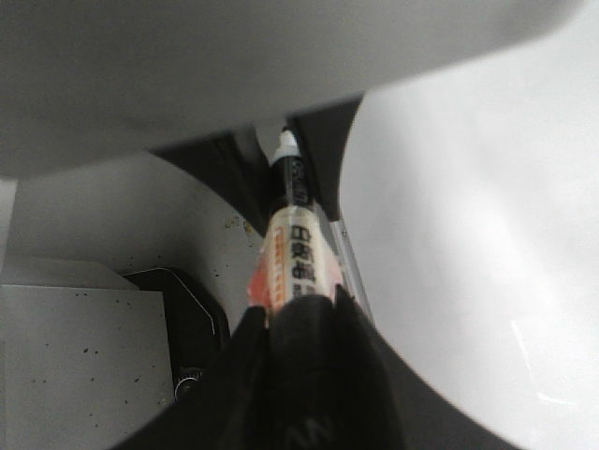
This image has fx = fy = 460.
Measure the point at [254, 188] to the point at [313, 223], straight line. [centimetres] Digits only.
2
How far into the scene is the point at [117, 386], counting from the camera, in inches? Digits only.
26
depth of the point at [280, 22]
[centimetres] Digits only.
8
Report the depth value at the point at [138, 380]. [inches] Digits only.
28
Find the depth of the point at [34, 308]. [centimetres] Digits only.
56
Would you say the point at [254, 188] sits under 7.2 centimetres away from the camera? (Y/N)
N
